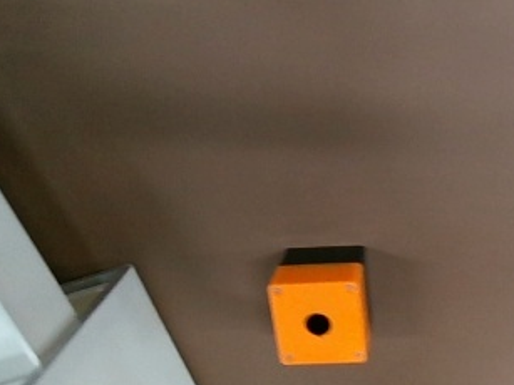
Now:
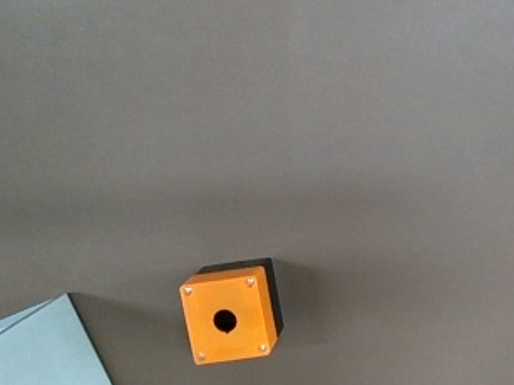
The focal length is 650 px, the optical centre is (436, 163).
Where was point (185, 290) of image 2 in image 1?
[274, 288]
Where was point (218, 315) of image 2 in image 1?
[311, 318]
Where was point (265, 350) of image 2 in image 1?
[361, 356]
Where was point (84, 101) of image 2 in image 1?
[152, 53]
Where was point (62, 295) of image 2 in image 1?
[128, 269]
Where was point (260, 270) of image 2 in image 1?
[356, 269]
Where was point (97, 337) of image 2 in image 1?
[166, 311]
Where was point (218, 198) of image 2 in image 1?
[308, 177]
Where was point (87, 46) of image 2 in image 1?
out of view
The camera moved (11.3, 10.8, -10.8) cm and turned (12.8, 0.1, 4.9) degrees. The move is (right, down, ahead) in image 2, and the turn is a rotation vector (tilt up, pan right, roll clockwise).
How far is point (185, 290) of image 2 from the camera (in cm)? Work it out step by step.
Same point in image 1: (274, 288)
Lens distortion: small
Without the rotation = (274, 288) rotated by (-12.8, -0.1, -4.9) degrees = (279, 463)
Disparity in y = 463 - 290 = 173 px
Pixels from centre = 463 - 163 = 300 px
Depth = (focal length * move down - pixels from centre * move ahead) / disparity = (650 * 10.8 - 300 * (-10.8)) / 173 = (7020 - (-3240)) / 173 = 10260 / 173 = 59.3 cm
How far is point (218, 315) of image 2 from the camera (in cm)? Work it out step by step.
Same point in image 1: (311, 318)
Lens distortion: small
Without the rotation = (311, 318) rotated by (-12.8, -0.1, -4.9) degrees = (320, 494)
Disparity in y = 494 - 315 = 179 px
Pixels from centre = 494 - 163 = 331 px
Depth = (focal length * move down - pixels from centre * move ahead) / disparity = (650 * 10.8 - 331 * (-10.8)) / 179 = (7020 - (-3574.8)) / 179 = 10594.8 / 179 = 59.2 cm
